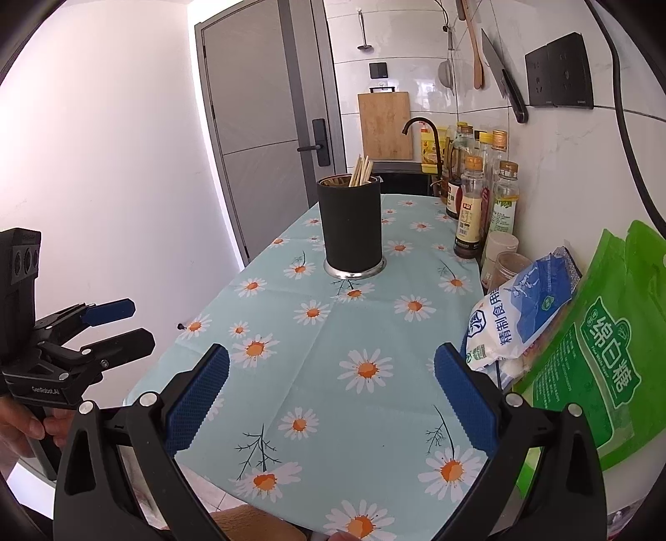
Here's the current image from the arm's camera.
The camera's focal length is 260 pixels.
- depth of the chopsticks near (361, 171): 43.8 cm.
- the point at (310, 85) distance from lens: 110.1 cm.
- measured depth of the point at (523, 154): 30.9 cm.
- camera range to the point at (261, 422): 24.2 cm.
- measured depth of the point at (451, 237): 54.2 cm.
- range to the point at (410, 247): 52.1 cm.
- the point at (226, 169) depth (from camera): 156.6 cm.
